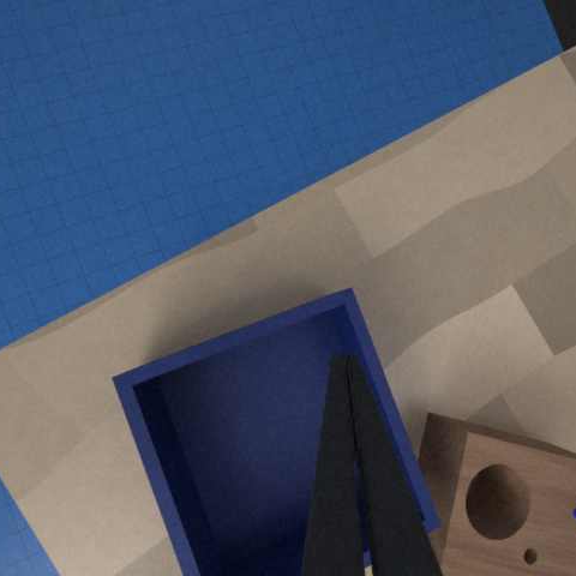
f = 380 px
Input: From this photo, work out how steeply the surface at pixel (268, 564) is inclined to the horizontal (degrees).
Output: 90
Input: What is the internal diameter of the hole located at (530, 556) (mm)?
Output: 8
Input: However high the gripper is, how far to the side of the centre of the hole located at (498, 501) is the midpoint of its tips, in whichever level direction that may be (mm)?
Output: 120
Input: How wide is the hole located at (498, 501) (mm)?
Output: 36
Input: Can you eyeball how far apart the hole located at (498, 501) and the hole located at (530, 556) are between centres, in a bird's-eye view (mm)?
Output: 32
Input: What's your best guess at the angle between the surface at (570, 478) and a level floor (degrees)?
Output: 0
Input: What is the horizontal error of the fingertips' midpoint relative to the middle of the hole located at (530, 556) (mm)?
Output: 151
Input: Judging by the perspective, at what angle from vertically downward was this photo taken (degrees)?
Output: 8
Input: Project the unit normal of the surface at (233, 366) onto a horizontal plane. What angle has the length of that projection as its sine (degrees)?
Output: 0
